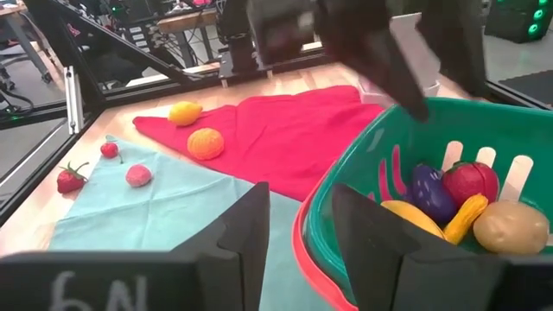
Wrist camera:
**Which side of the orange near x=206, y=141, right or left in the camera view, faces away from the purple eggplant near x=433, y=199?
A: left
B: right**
A

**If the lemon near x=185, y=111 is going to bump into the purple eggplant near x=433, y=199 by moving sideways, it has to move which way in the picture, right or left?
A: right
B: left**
A

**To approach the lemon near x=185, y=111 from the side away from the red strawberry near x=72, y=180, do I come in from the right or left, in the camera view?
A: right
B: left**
A

